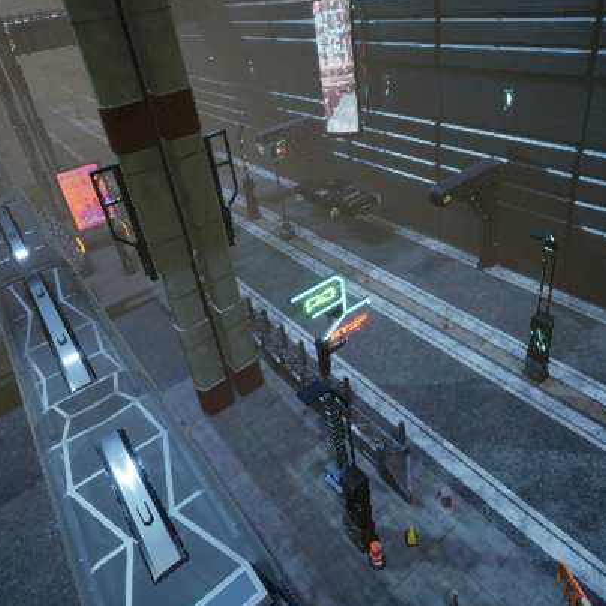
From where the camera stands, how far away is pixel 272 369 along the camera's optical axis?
1788 cm

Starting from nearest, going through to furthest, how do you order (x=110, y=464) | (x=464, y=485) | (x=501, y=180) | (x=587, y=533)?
(x=110, y=464)
(x=587, y=533)
(x=464, y=485)
(x=501, y=180)

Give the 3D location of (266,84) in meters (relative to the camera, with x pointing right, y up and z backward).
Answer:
(-2.33, 14.01, -28.94)

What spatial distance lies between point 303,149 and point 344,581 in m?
21.4

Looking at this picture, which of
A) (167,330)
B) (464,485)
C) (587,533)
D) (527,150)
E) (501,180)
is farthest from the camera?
(167,330)

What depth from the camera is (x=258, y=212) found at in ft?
90.1

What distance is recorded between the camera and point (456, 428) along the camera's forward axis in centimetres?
1485

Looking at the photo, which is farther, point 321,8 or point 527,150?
point 321,8

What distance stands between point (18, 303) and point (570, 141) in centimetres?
1917

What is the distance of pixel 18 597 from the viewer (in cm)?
1418

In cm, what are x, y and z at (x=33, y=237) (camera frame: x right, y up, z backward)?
(-1109, 283, -1987)

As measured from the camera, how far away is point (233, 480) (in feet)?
48.0

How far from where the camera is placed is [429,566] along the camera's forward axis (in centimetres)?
1212

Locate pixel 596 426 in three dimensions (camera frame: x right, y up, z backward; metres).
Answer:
(8.42, -3.42, -14.23)

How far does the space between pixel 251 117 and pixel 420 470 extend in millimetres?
26004

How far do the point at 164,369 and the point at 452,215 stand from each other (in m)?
14.1

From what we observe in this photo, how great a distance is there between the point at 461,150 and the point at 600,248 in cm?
647

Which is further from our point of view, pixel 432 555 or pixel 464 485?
pixel 464 485

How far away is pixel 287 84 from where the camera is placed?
27.2m

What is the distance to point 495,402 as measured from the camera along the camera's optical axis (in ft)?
50.4

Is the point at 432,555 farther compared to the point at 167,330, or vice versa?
the point at 167,330

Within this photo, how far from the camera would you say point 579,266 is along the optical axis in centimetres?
1784

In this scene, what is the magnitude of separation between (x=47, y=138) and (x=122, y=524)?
84.3ft
